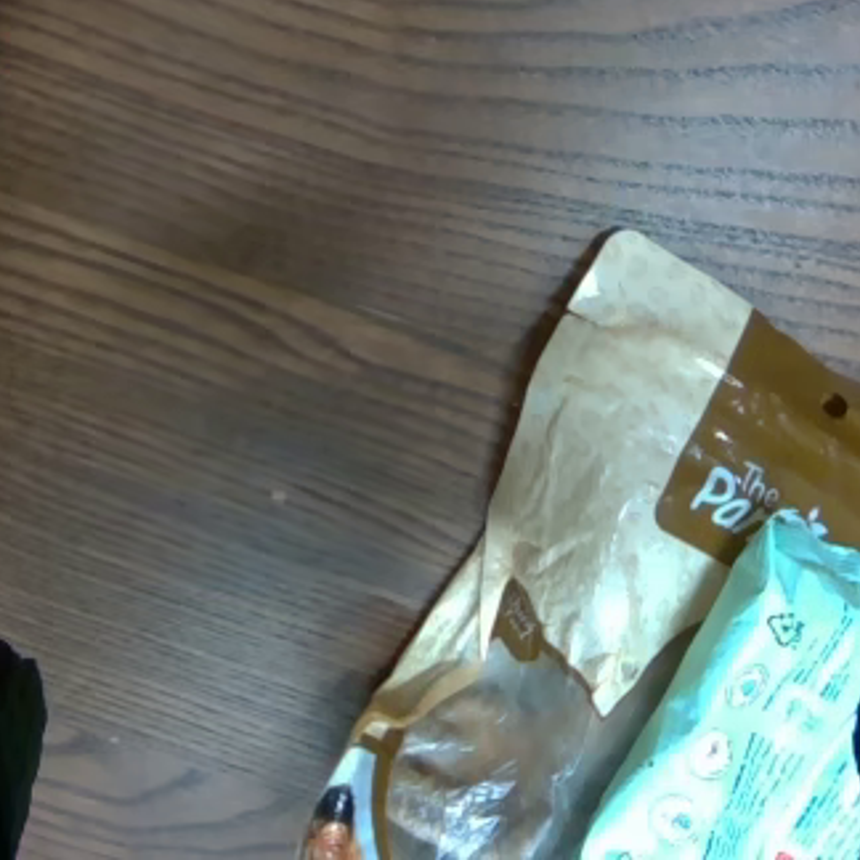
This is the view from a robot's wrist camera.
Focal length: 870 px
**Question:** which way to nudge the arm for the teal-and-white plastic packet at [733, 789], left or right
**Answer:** Right

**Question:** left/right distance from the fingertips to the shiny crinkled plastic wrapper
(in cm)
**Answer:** 6.5 centimetres right

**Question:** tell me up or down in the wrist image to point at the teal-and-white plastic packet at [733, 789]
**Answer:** Down

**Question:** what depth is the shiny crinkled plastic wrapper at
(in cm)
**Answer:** Roughly 22.0 centimetres

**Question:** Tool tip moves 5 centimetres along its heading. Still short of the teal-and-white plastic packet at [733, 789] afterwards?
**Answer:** Yep

